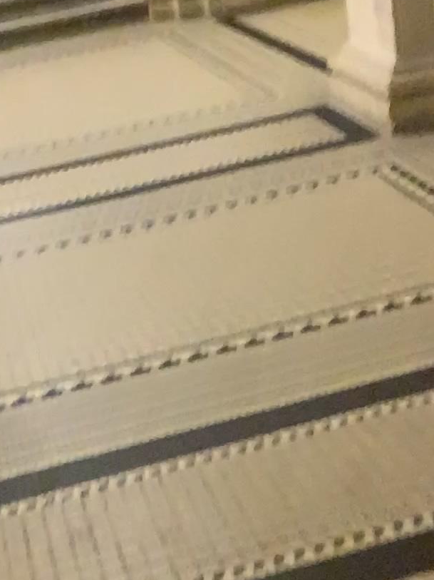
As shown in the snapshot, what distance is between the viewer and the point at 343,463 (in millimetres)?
2504

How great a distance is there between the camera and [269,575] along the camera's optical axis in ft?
7.13

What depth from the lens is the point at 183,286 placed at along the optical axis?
11.8ft

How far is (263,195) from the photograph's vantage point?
4332 millimetres

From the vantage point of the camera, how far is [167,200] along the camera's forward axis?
444 centimetres

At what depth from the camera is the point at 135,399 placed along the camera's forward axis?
2.93 metres

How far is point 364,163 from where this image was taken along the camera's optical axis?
4.52m

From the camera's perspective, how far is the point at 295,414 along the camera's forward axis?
2.73m

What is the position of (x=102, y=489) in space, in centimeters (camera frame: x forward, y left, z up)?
(254, 26, -45)

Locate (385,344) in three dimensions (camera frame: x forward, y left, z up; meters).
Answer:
(3.02, -0.45, -0.15)

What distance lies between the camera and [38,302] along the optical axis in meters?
3.64
